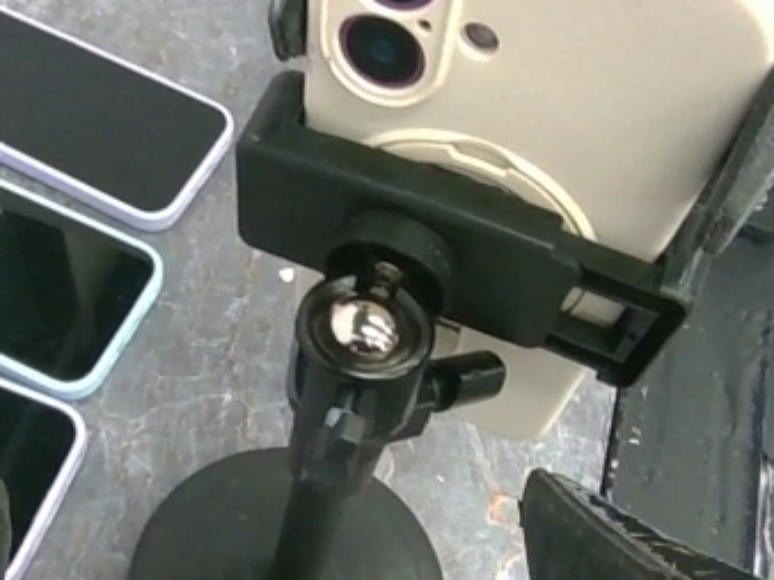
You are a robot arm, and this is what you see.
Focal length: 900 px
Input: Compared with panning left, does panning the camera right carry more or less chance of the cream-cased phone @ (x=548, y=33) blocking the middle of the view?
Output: more
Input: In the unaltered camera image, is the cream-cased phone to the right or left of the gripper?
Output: right
